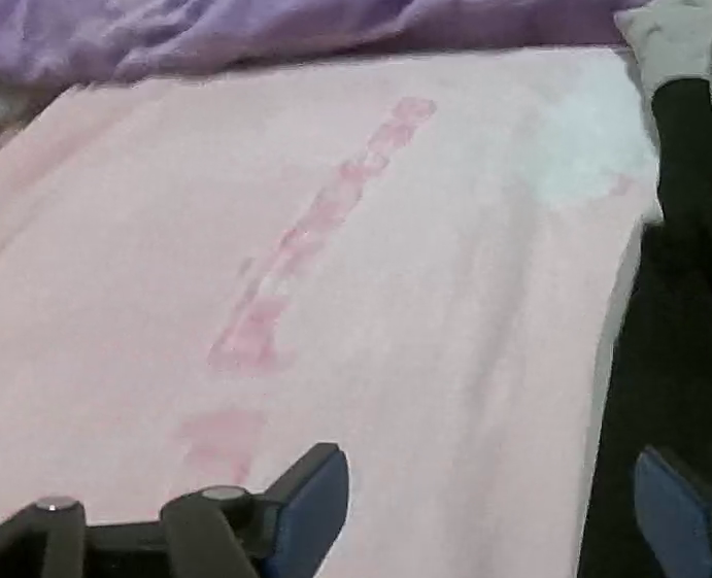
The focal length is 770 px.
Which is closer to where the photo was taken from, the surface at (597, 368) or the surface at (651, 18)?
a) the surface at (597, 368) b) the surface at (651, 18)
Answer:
a
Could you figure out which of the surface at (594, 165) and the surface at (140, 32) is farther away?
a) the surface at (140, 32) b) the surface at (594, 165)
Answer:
a
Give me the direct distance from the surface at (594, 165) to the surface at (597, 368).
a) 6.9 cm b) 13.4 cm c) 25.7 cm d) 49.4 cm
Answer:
b
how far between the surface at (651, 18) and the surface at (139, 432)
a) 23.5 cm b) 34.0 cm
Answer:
b
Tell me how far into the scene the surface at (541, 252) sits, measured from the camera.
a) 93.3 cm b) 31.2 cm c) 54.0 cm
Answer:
b
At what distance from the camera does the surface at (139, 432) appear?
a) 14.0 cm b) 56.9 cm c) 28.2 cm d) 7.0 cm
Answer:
c
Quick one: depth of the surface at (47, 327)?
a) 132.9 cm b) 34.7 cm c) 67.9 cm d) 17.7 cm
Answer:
b
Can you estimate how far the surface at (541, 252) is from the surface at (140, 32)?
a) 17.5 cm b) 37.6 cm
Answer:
b
